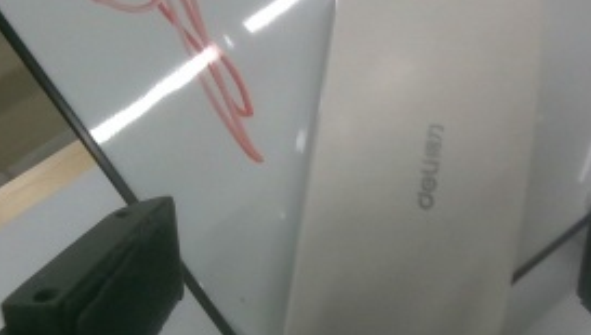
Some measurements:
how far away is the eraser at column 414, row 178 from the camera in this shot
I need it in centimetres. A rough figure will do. 13 centimetres.
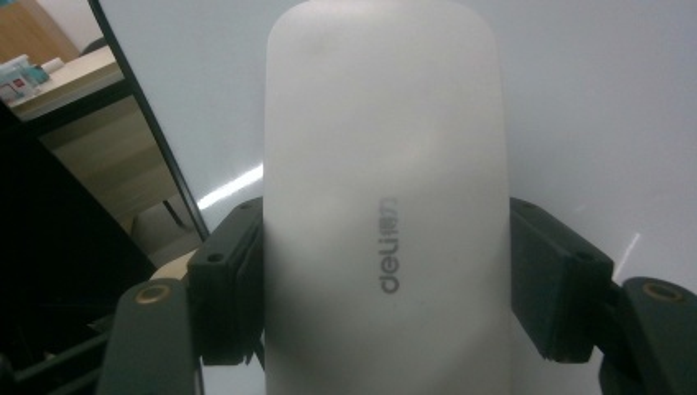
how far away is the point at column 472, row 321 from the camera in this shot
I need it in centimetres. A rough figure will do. 9 centimetres.
